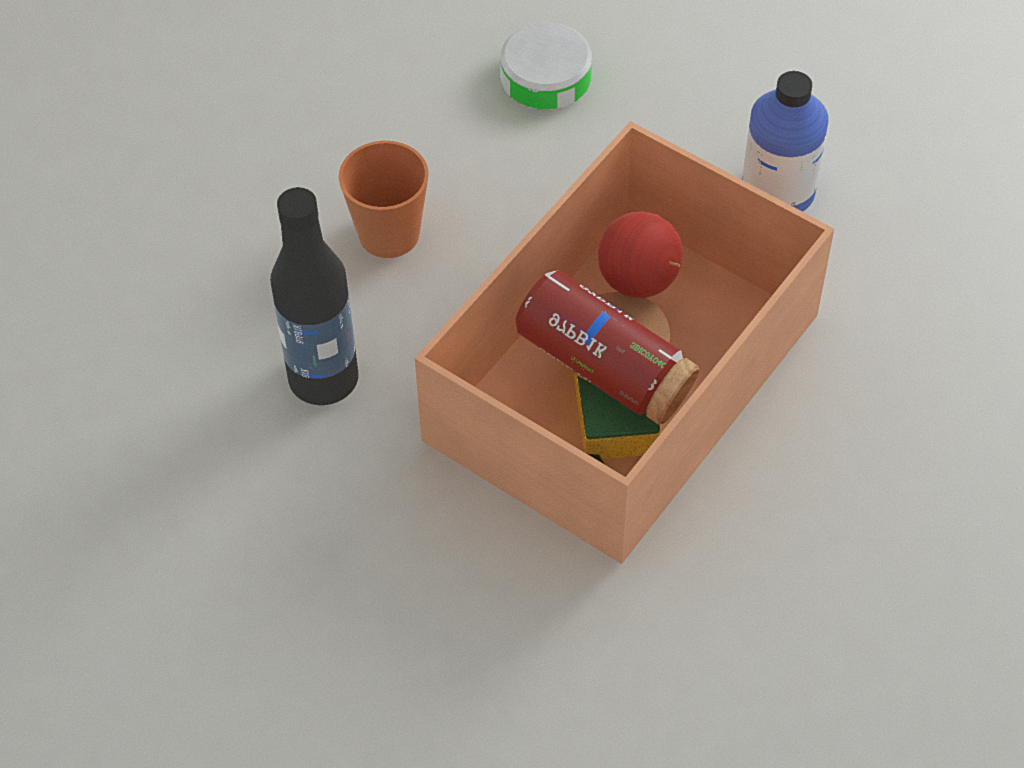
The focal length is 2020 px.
**Question:** Which is further off, the spot at pixel column 561, row 70 or the spot at pixel column 342, row 640?
**Answer:** spot at pixel column 561, row 70

**Question:** Which is further off, the bottle at column 312, row 306 or the spot at pixel column 244, row 198?
**Answer:** spot at pixel column 244, row 198

**Question:** Which is further off, the can at column 546, row 66 or the jar at column 606, row 346?
**Answer:** can

**Question:** Which is further off, the spot at pixel column 961, row 730 or the spot at pixel column 372, row 169?
**Answer:** spot at pixel column 372, row 169

